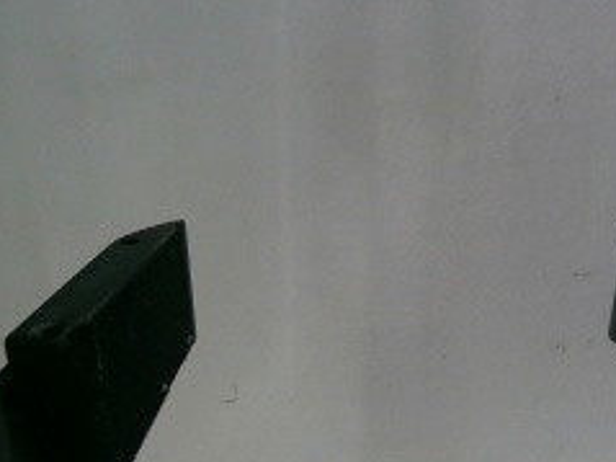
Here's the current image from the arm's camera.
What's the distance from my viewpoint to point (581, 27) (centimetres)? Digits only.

15.9

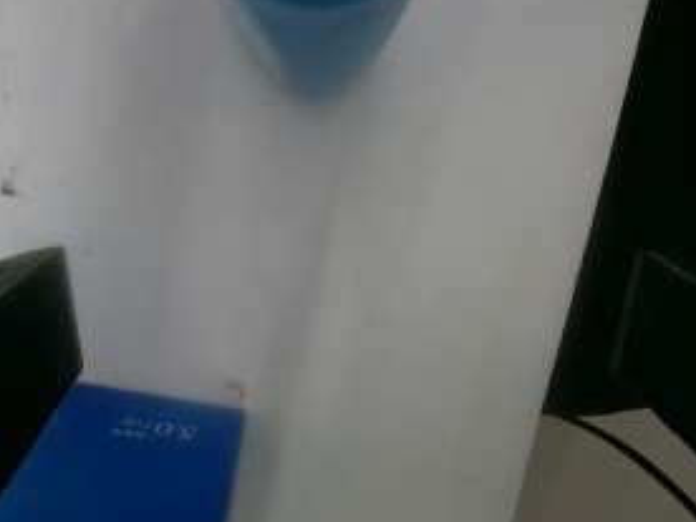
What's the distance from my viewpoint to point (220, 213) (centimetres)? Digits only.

23.4

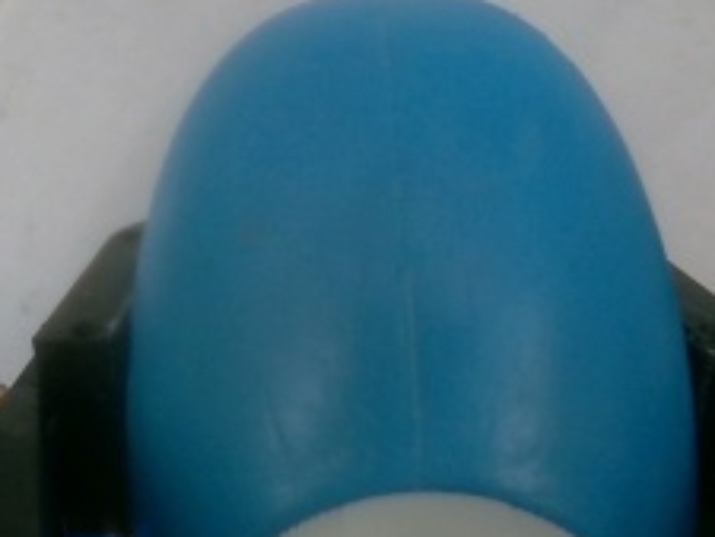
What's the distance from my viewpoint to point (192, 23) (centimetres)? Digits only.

22.6

